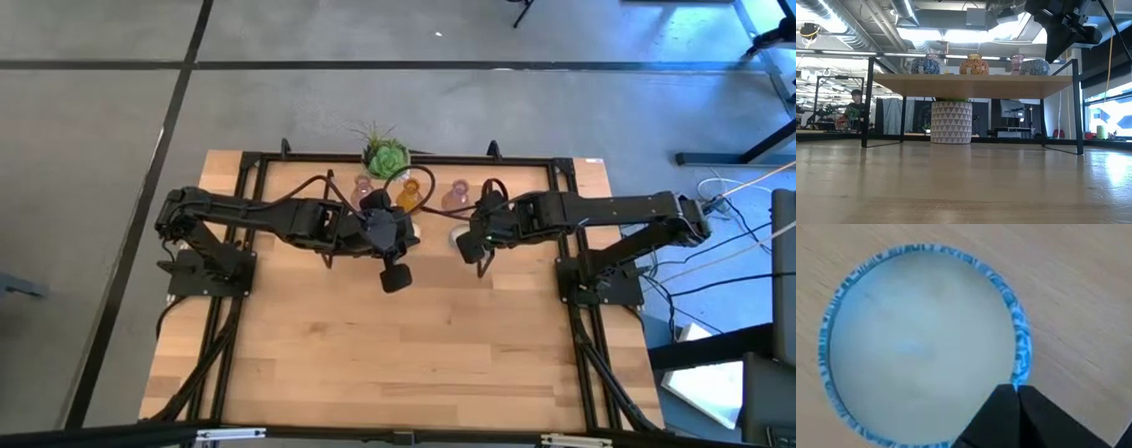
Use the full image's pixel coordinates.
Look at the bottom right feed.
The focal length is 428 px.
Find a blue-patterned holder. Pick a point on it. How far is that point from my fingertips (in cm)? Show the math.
Where the fingertips would meet: at (1020, 405), depth ≈ 10.9 cm
Blue-patterned holder: at (922, 347), depth ≈ 12.8 cm
Ahead = object depth − fingertip depth = 12.8 − 10.9 = 1.9 cm
Right of the fingertips ≈ -2.7 cm
Down from the fingertips ≈ -1.4 cm
Straight-line distance = √(ahead² + right² + down²) = √(1.9² + (-2.7)² + (-1.4)²) = 3.6 cm
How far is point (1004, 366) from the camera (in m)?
0.123
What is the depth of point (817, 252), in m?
0.164
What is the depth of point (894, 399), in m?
0.123
